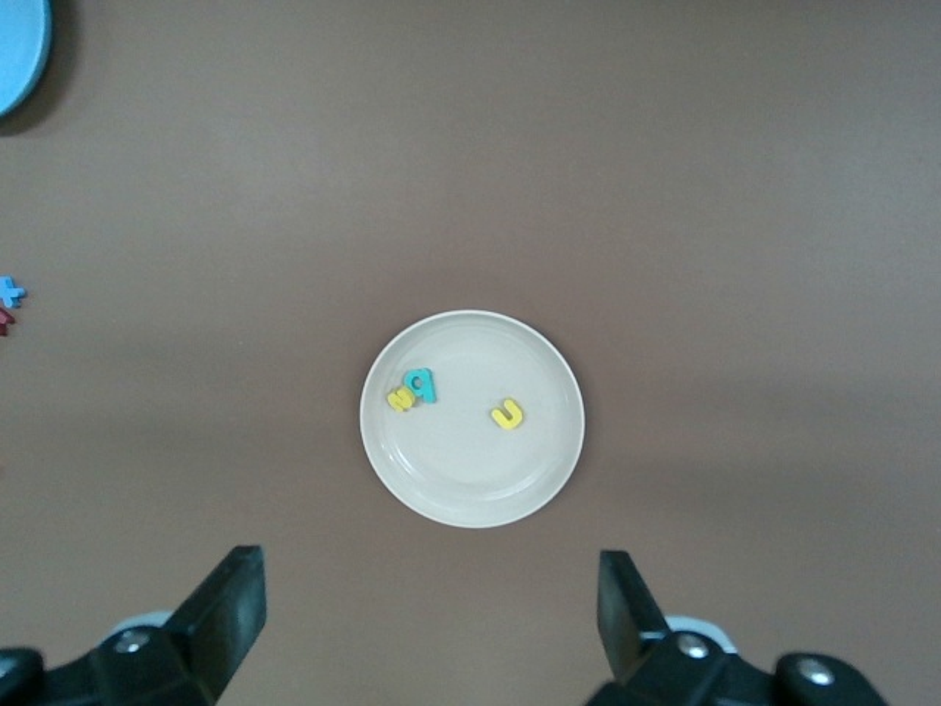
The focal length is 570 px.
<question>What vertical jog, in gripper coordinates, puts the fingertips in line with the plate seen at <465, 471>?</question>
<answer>Down by 0.090 m</answer>
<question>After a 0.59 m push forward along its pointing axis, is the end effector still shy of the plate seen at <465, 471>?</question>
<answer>No</answer>
